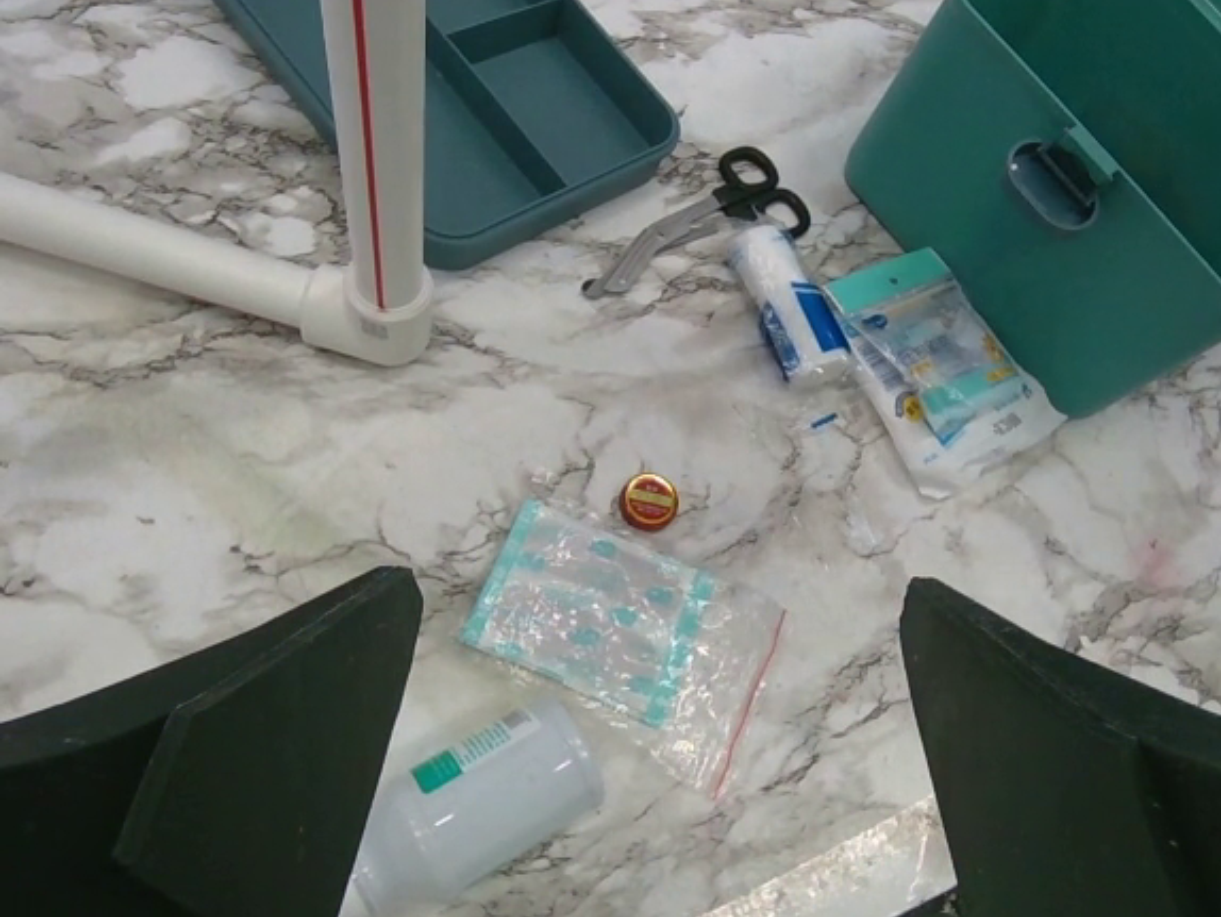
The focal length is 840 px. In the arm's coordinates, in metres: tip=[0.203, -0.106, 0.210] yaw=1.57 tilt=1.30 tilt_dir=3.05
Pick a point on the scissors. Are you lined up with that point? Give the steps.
Scissors: at (745, 196)
Spot straight below the gripper: (529, 721)
Error right in the image: about 0.100 m
Error up in the image: about 0.285 m
Image right, in the arm's axes = (cos(yaw), sin(yaw)) = (cos(1.57), sin(1.57)) = (0.001, 1.000)
Image up, in the arm's axes = (-sin(yaw), cos(yaw)) = (-1.000, 0.001)
Move = error right * image right + error up * image up = 0.100 * (0.001, 1.000) + 0.285 * (-1.000, 0.001) = (-0.285, 0.100) m
Target = tip + move = (0.203, -0.106) + (-0.285, 0.100) = (-0.082, -0.006) m
Distance to move = sqrt((-0.285)^2 + 0.100^2) = 0.302 m
Lined up (within 0.02 m)? 0.302 >= 0.02, so no
